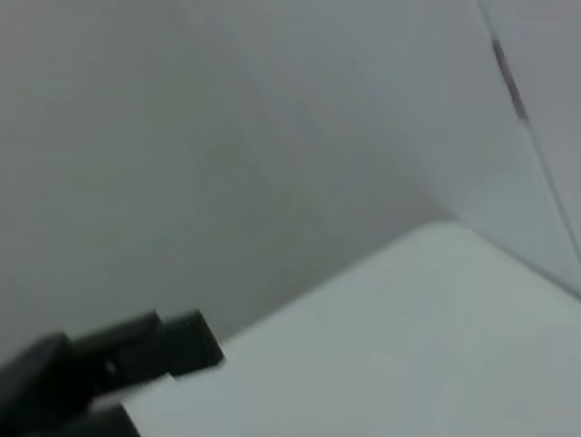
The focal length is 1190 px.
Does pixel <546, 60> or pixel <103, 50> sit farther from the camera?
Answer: Between pixel <546, 60> and pixel <103, 50>, the more distant from the lens is pixel <103, 50>.
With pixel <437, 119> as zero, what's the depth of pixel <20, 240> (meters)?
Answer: Measured from the camera, pixel <20, 240> sits behind pixel <437, 119> by 0.52 m.
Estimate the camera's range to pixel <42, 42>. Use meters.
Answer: Looking through the camera, pixel <42, 42> is about 1.21 m away.
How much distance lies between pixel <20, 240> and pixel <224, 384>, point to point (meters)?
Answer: Measured in 3D, the distance from pixel <20, 240> to pixel <224, 384> is 0.51 m.
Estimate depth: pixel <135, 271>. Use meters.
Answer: By my estimate, pixel <135, 271> is 1.33 m from the camera.
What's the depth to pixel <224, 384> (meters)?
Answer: Looking through the camera, pixel <224, 384> is about 0.83 m away.
